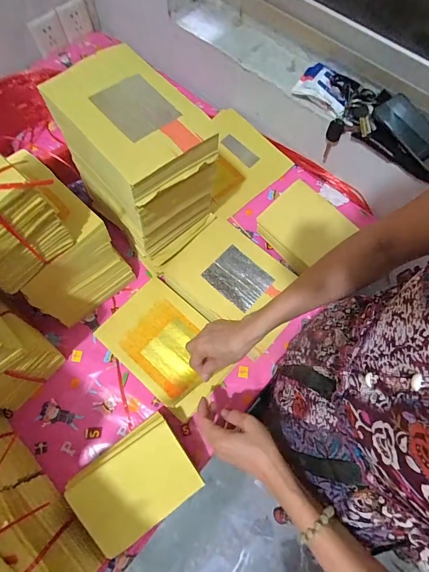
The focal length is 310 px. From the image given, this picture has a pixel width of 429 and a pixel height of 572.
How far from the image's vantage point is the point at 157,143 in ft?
1.457

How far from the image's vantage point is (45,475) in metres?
0.502

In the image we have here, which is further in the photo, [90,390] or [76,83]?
[90,390]

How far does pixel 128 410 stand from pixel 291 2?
35.36 inches

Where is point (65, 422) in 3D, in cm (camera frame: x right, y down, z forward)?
(-26.1, 23.7, 54.6)

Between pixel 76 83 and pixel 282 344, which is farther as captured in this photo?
pixel 282 344

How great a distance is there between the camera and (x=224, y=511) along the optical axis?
114.0 cm

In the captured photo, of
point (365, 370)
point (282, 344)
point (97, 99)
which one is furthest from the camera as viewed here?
point (282, 344)

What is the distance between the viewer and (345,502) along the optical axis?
1.171 feet

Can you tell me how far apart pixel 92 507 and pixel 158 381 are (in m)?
0.195

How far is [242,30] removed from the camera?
77.3 centimetres

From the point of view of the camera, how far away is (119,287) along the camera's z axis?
0.631 metres

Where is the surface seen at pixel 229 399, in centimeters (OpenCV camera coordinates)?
(2.7, 20.7, 56.8)

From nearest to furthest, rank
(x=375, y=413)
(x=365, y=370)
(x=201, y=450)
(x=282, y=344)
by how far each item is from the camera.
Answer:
1. (x=375, y=413)
2. (x=365, y=370)
3. (x=201, y=450)
4. (x=282, y=344)

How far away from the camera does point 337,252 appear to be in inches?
15.89

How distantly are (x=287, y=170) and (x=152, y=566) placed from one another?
132.7cm

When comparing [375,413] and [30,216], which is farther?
[30,216]

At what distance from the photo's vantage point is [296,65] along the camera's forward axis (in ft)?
2.336

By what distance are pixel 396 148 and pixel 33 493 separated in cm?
83.9

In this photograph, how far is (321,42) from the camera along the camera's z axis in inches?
26.10

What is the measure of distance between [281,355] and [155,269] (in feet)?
0.997

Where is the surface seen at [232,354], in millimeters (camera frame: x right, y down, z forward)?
(27, 103, 472)

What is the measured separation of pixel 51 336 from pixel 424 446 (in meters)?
0.602
